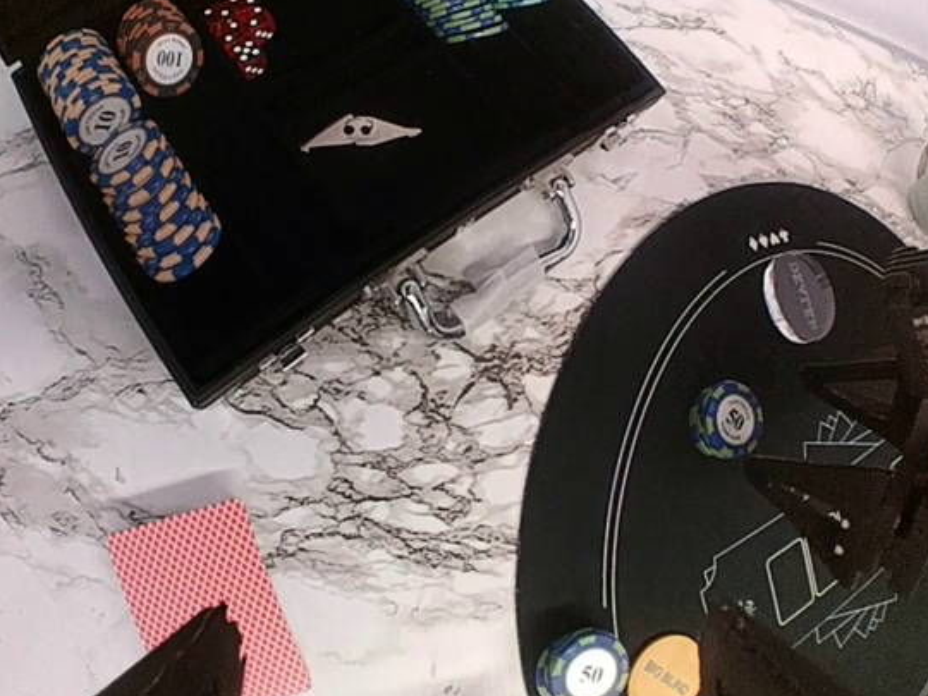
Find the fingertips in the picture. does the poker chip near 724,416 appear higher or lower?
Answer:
Higher
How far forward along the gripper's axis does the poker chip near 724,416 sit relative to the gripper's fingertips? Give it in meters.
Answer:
0.178 meters
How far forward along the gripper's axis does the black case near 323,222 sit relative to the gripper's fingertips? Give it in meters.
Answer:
0.186 meters
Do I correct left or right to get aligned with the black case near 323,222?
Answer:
Left
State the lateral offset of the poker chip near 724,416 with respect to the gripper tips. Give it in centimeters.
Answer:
Right: 13.5 centimeters
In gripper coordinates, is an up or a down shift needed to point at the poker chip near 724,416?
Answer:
Down
